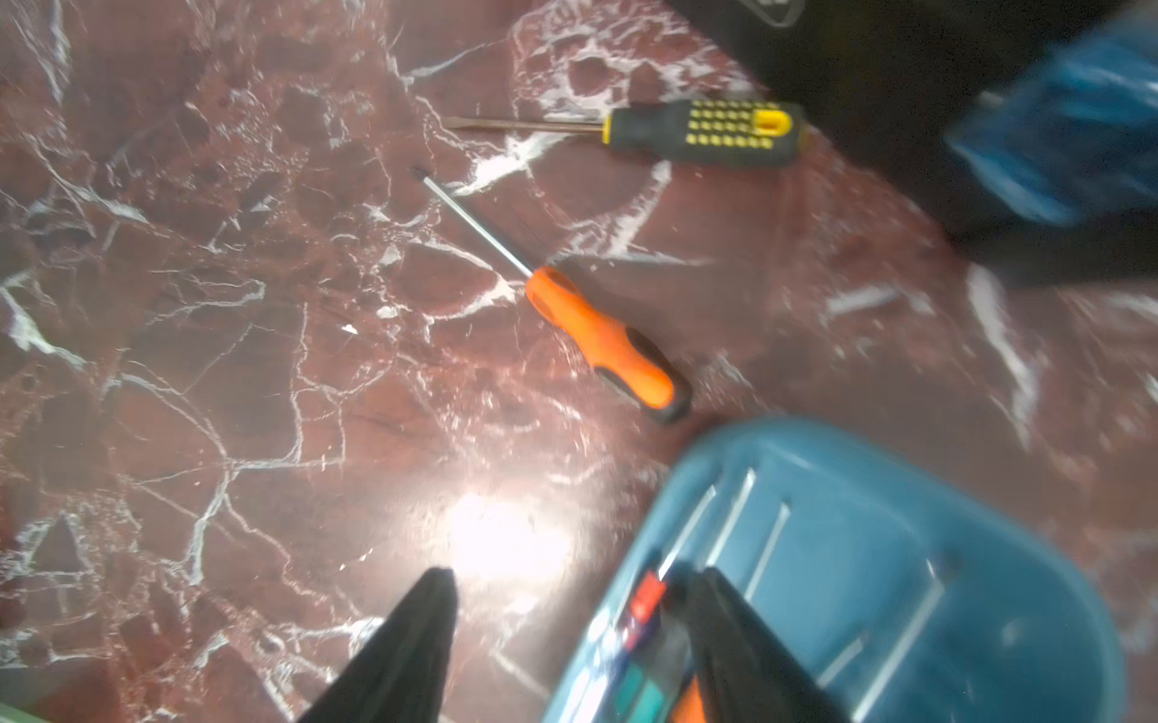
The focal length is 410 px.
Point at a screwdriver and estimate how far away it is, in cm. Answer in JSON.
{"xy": [693, 131], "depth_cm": 19.4}
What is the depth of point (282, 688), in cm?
25.7
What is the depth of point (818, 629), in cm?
20.8
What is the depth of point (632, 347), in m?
0.20
